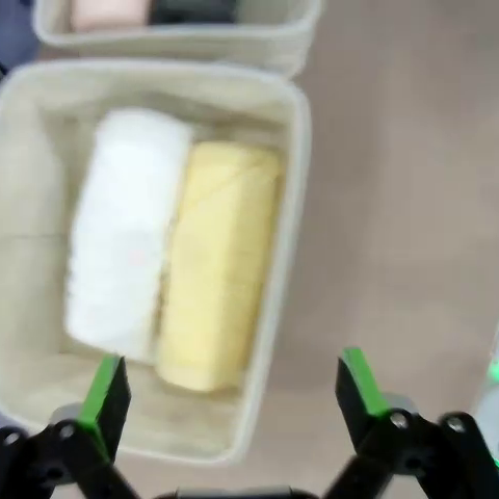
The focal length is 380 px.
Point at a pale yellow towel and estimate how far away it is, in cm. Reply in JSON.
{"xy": [220, 265], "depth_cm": 29.9}
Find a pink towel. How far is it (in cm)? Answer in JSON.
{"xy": [109, 14], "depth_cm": 25.3}
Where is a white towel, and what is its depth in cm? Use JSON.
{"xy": [126, 234], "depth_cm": 30.0}
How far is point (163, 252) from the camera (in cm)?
31.3
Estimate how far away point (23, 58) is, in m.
1.158
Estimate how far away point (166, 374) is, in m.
0.321
